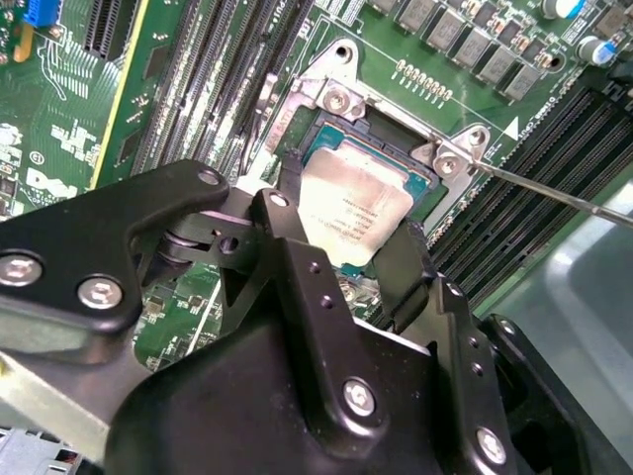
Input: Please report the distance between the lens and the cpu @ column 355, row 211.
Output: It's about 149 millimeters away.
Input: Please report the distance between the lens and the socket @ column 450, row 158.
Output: It's about 139 millimeters away.
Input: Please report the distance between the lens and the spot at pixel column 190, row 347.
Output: It's about 204 millimeters away.
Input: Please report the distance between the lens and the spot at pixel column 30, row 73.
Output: It's about 130 millimeters away.
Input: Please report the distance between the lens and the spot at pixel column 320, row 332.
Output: It's about 69 millimeters away.
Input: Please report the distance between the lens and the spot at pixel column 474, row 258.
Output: It's about 168 millimeters away.
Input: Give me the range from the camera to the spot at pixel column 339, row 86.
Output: Approximately 128 millimeters.
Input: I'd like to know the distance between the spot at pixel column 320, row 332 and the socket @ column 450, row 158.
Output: The distance is about 95 millimeters.
